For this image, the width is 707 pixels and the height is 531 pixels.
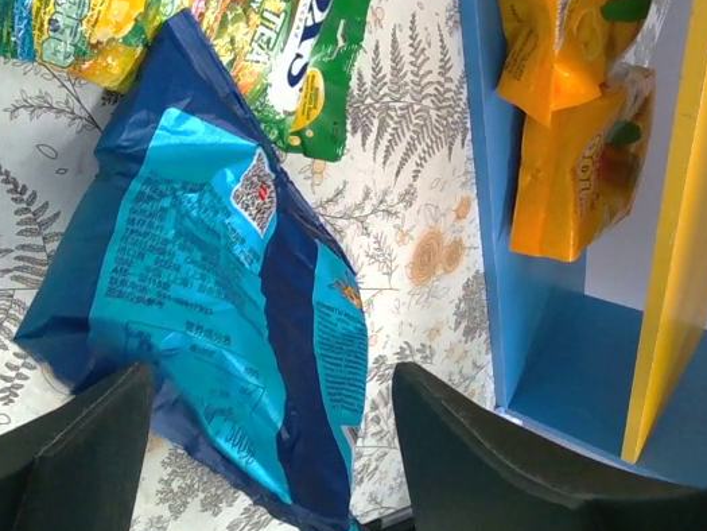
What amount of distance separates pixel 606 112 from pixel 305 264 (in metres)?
0.298

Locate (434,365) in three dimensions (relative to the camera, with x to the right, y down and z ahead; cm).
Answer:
(6.9, 8.8, 51.6)

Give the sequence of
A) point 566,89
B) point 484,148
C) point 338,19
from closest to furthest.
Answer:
point 338,19
point 566,89
point 484,148

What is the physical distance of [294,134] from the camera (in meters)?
0.286

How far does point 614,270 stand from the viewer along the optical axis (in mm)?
754

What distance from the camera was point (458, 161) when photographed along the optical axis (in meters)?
0.449

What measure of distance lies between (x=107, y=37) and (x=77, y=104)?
0.029 m

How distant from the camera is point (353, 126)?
0.342 m

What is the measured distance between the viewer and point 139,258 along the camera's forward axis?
172 millimetres

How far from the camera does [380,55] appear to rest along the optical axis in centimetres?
34.4

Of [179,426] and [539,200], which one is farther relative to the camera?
[539,200]

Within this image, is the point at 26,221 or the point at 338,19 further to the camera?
the point at 338,19

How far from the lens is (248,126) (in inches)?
9.25

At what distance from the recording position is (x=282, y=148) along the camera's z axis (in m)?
0.284

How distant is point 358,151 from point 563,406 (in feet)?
1.408

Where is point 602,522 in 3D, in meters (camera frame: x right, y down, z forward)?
(0.023, 0.024, 0.056)

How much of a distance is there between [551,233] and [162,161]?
1.182 ft
